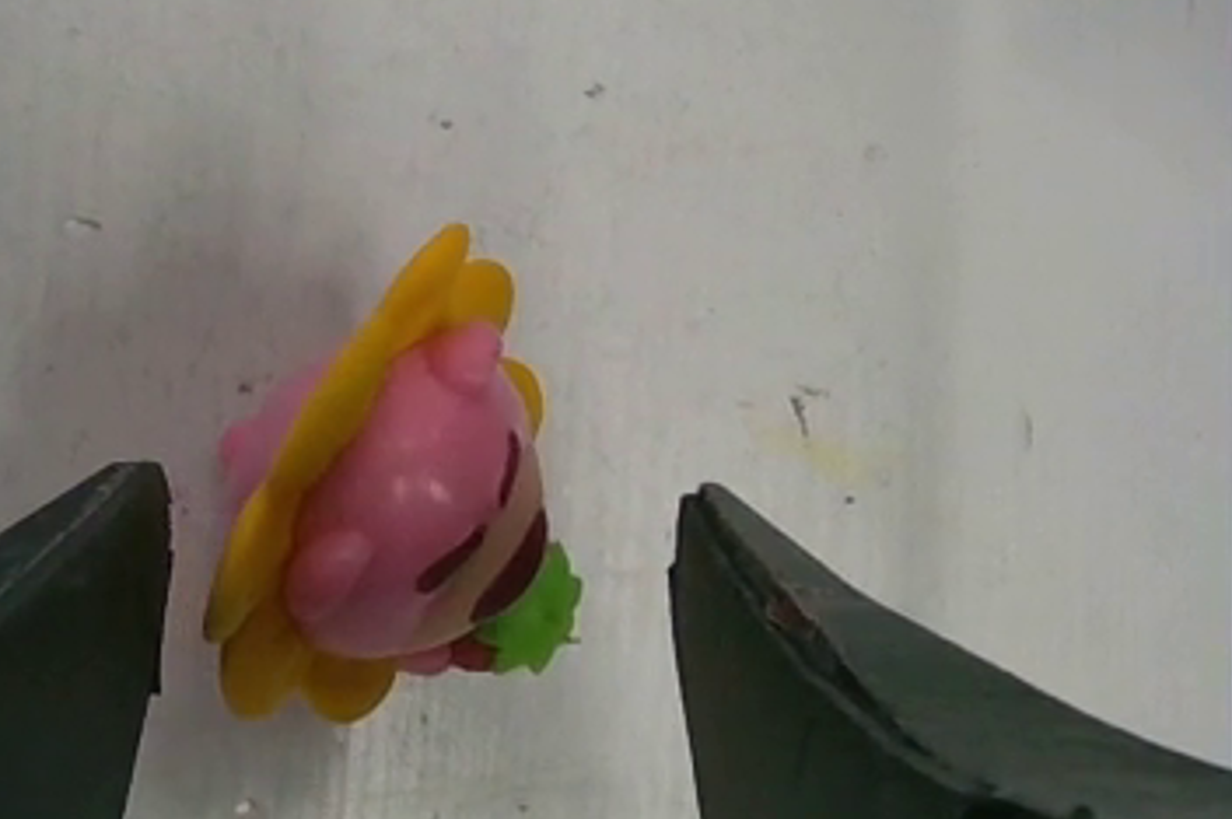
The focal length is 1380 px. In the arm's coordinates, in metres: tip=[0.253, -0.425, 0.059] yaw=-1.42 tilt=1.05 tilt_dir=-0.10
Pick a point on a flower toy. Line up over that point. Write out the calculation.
Flower toy: pixel (386, 547)
Where the gripper would land: (415, 509)
Gap right in the image ≈ -0.007 m
Gap up in the image ≈ -0.004 m
Image right, in the arm's axes = (cos(yaw), sin(yaw)) = (cos(-1.42), sin(-1.42)) = (0.150, -0.989)
Image up, in the arm's axes = (-sin(yaw), cos(yaw)) = (0.989, 0.150)
Move = gap right × image right + gap up × image up = -0.007 × (0.150, -0.989) + (-0.004) × (0.989, 0.150) = (-0.005, 0.006) m
Target = tip + move = (0.253, -0.425) + (-0.005, 0.006) = (0.248, -0.419) m
Distance to move = √((-0.005)² + 0.006²) = 0.008 m
Lined up before moving (within 0.02 m)? 0.008 < 0.02, so yes
